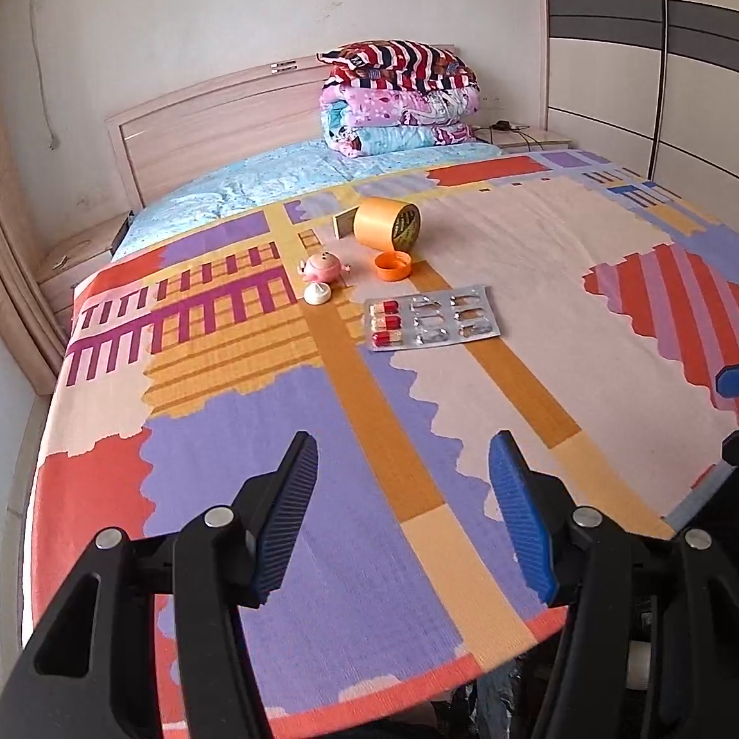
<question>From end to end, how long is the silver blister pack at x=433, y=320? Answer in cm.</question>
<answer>9.1</answer>
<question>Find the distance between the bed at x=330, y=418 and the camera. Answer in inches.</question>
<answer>8.7</answer>
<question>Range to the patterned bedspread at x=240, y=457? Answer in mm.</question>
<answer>203</answer>
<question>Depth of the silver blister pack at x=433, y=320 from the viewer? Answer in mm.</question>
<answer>277</answer>
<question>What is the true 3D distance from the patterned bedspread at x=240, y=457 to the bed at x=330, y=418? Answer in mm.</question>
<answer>57</answer>
